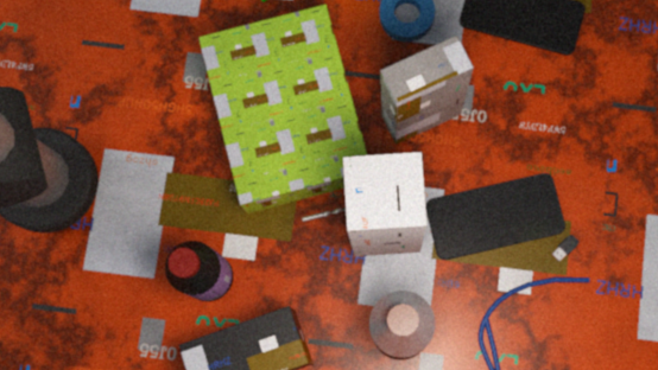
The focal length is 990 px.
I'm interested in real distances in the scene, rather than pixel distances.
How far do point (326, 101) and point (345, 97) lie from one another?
0.072ft

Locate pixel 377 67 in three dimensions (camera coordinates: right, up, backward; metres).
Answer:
(0.058, 0.143, -1.198)

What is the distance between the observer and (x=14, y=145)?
0.992 metres

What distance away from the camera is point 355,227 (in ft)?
3.128

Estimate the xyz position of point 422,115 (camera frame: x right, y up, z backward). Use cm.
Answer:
(10.4, 7.7, -109.9)

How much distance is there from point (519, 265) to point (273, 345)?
0.989 ft

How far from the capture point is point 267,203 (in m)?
1.144

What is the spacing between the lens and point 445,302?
1.137 m

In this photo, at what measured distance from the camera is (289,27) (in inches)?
45.27

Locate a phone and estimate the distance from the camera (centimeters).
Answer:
[494, 216], 114.5 centimeters

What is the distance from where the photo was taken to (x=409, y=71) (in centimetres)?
100.5

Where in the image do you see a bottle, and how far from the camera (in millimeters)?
(198, 270), 1033 millimeters

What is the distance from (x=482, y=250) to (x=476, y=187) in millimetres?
76

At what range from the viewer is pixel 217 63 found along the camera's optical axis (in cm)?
114.7

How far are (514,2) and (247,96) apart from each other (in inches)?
13.60

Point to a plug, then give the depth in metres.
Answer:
[565, 247], 1.133 metres

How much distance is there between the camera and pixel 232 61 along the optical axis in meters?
1.146
